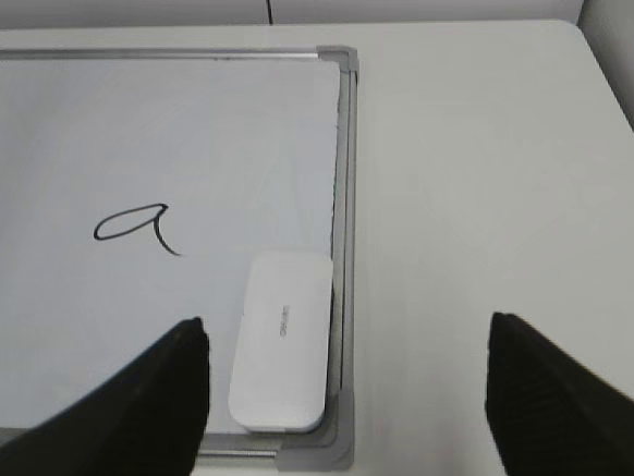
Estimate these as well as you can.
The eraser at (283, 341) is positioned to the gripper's left.
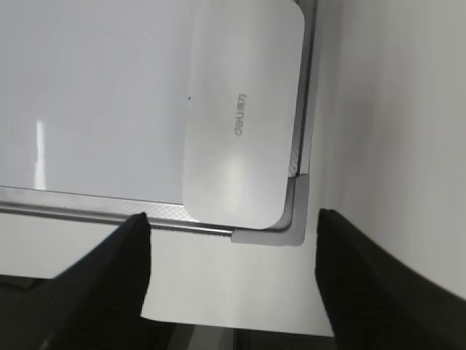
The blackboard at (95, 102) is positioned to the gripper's left.
